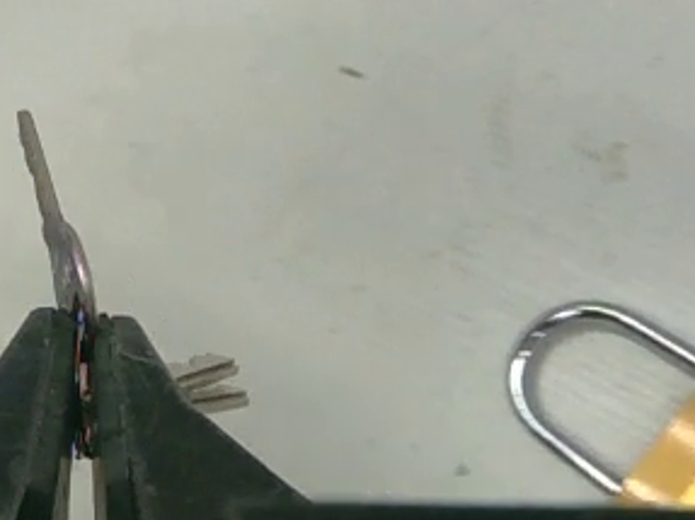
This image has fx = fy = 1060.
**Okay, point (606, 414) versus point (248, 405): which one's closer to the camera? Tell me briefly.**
Point (606, 414), I think.

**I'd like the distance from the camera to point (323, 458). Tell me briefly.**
That's 43.4 centimetres.

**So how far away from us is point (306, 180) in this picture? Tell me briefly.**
About 48.2 centimetres from the camera.

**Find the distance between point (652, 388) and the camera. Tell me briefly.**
39.0 centimetres, roughly.

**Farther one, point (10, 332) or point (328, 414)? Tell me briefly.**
point (10, 332)

